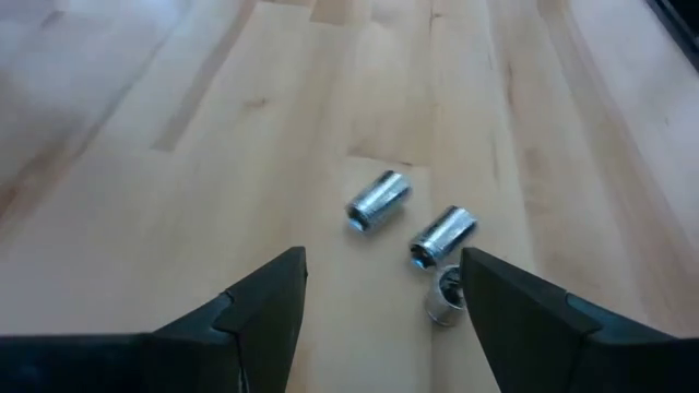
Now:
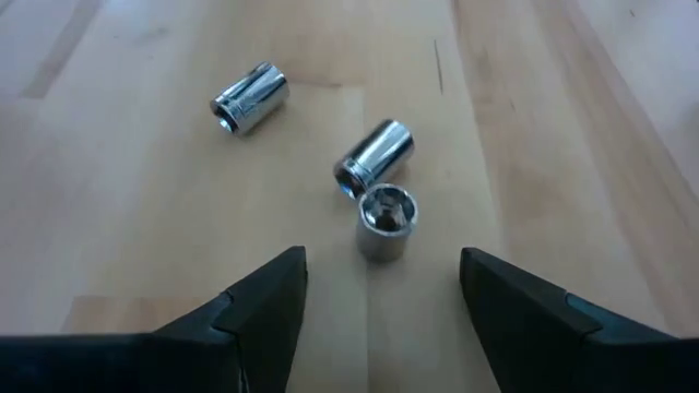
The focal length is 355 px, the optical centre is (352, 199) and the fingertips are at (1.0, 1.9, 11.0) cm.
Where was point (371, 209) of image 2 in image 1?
[442, 283]
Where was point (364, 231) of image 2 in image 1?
[433, 300]
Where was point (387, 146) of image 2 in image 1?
[454, 229]
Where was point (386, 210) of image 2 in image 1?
[451, 284]
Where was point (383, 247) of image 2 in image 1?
[447, 315]
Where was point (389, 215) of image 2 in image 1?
[453, 289]
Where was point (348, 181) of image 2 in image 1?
[420, 254]
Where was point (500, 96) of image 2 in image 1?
[547, 189]
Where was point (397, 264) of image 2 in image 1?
[456, 331]
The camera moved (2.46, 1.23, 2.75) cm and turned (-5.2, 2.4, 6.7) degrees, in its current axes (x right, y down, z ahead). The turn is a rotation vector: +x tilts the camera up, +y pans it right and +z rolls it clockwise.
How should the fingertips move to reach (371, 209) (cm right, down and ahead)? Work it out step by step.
Match in image 1: (442, 283)
Lens distortion: small
Without the rotation = (442, 283) rotated by (5.2, -2.4, -6.7) degrees = (432, 239)
Shift in x = 432 - 371 = 61 px
Pixels from centre = 432 - 352 = 80 px
Depth = (focal length * move right - pixels from centre * move ahead) / shift = (355 * 2.46 - 80 * 2.75) / 61 = (873.3 - 220) / 61 = 653.3 / 61 = 10.7 cm
Right of the camera = (x - centre x) * depth / focal length = (371 - 352) * 10.7 / 355 = 0.6 cm
Down from the camera = (y - centre y) * depth / focal length = (209 - 199) * 10.7 / 355 = 0.3 cm
From the fingertips = (right, down, depth) - fingertips = (0.6, 0.3, 10.7) - (1.0, 1.9, 11.0) = (-0.4, -1.6, -0.3) cm
Would closing now pinch that exact spot? maybe
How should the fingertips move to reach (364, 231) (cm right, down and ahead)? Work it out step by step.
Match in image 1: (433, 300)
Lens distortion: small
Without the rotation = (433, 300) rotated by (5.2, -2.4, -6.7) degrees = (425, 256)
Shift in x = 425 - 364 = 61 px
Pixels from centre = 425 - 352 = 73 px
Depth = (focal length * move right - pixels from centre * move ahead) / shift = (355 * 2.46 - 73 * 2.75) / 61 = (873.3 - 200.75) / 61 = 672.55 / 61 = 11.0 cm
Right of the camera = (x - centre x) * depth / focal length = (364 - 352) * 11.0 / 355 = 0.4 cm
Down from the camera = (y - centre y) * depth / focal length = (231 - 199) * 11.0 / 355 = 1.0 cm
From the fingertips = (right, down, depth) - fingertips = (0.4, 1.0, 11.0) - (1.0, 1.9, 11.0) = (-0.6, -0.9, 0.0) cm
Would closing now pinch that exact spot? yes
